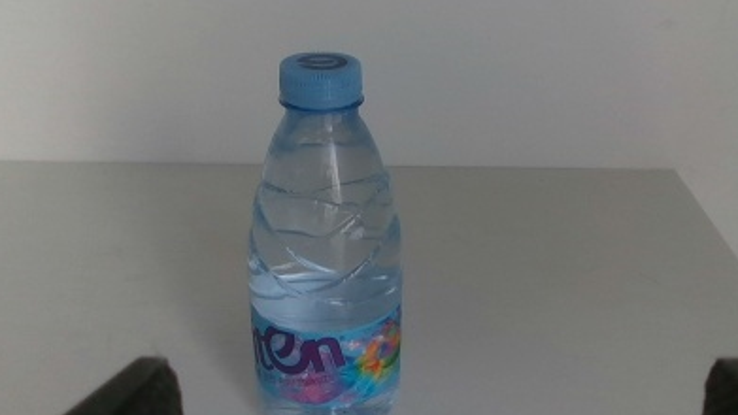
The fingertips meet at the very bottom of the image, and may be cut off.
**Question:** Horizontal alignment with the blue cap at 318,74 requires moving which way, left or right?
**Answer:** It's left for the blue cap at 318,74.

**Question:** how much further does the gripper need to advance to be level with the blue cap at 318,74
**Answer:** Looks like 214 mm.

